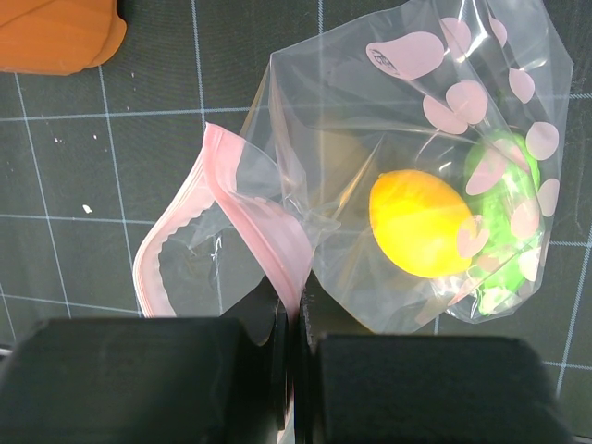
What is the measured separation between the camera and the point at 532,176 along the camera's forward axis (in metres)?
0.256

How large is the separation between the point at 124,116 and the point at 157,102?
40 mm

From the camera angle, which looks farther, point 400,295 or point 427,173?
point 400,295

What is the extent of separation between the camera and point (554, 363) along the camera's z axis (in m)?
0.307

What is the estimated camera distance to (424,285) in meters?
0.304

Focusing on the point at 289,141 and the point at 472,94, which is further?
the point at 289,141

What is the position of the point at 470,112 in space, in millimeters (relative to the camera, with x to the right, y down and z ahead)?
(127, -80, 264)

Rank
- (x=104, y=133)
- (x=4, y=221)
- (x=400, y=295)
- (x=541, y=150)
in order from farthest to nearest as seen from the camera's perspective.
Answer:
(x=4, y=221) > (x=104, y=133) > (x=400, y=295) > (x=541, y=150)

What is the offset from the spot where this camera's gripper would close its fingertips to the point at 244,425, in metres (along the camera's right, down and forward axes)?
(-0.004, 0.009, -0.102)

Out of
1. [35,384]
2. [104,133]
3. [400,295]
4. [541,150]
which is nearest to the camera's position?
[35,384]

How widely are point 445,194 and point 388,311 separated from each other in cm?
11.8

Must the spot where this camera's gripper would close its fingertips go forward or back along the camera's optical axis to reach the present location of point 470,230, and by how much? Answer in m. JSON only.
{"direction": "forward", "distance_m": 0.107}

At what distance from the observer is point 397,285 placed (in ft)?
1.027

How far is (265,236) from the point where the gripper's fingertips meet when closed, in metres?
0.036

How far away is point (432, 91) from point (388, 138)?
4.6 centimetres

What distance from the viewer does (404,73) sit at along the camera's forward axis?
10.74 inches

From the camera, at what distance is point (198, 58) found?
313 mm

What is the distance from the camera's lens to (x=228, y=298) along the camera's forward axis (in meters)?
0.369

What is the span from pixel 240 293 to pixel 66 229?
218mm

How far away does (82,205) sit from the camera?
1.278ft

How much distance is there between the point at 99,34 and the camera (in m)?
0.312

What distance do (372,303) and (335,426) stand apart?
1.005 ft

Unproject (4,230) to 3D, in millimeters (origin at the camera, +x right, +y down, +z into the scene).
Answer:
(-352, 11, 430)

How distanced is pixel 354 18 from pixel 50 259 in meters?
0.419

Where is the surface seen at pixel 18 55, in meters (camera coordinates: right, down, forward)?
(-0.199, -0.118, 0.256)

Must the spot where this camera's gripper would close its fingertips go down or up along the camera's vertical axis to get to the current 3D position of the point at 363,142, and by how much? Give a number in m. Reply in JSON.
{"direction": "up", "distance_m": 0.081}

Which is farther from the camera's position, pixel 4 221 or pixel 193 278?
pixel 4 221
